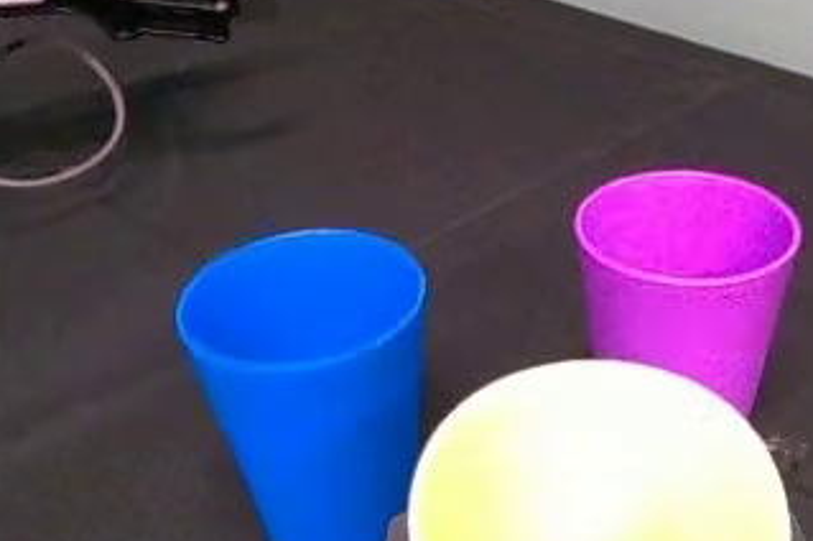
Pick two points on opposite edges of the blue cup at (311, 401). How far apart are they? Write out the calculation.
Physical size ≈ 5.5 cm
Endpoints: (227, 438), (423, 352)
Size in pixels = √((423 − 227)² + (438 − 352)²) = 214 px
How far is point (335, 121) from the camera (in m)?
0.549
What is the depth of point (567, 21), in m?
0.676
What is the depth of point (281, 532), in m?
0.279
